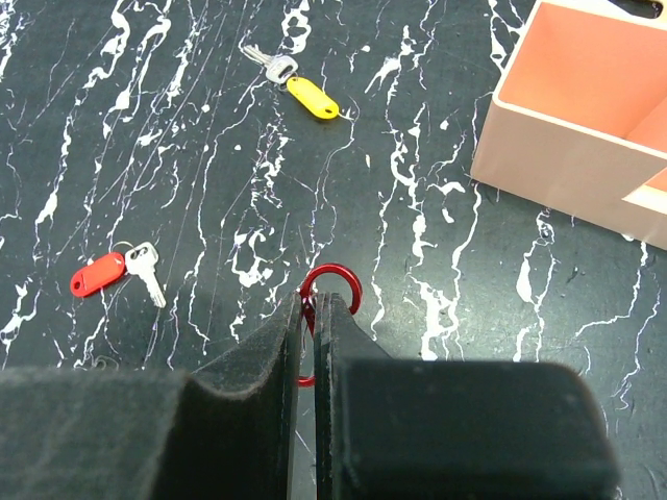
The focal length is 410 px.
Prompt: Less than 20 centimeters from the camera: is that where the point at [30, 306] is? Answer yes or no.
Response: no

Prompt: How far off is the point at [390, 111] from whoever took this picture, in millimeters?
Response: It's roughly 300 millimeters from the lens.

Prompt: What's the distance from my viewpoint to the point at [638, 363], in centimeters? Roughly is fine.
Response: Depth: 23 centimeters.

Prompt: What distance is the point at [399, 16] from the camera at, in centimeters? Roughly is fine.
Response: It's roughly 32 centimeters from the lens.

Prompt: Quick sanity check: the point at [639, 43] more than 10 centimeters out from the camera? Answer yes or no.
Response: yes

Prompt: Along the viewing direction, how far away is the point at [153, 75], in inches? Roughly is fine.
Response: About 14 inches.

